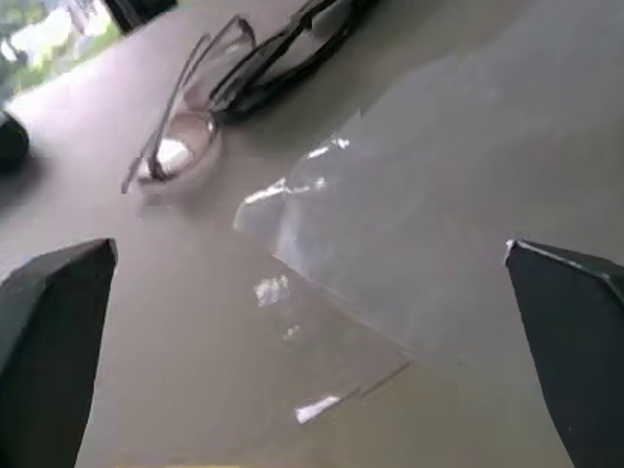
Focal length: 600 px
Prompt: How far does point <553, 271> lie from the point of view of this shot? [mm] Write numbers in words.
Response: ninety-one millimetres

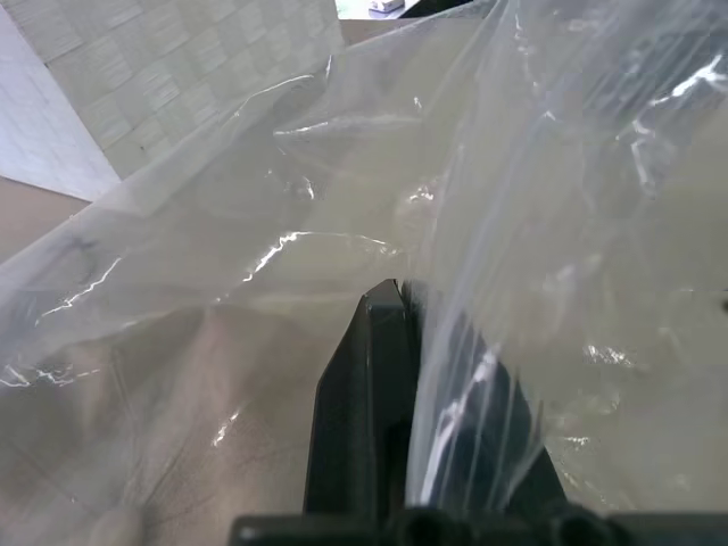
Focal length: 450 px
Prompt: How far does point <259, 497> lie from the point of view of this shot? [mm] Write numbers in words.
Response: eighty-five millimetres

